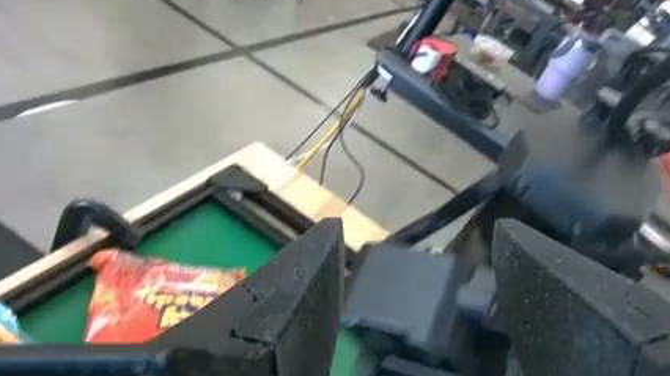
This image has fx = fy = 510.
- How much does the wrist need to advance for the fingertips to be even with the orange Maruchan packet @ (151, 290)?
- 30 centimeters
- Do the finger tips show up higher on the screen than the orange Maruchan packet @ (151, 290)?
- yes
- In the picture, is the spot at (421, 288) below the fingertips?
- yes
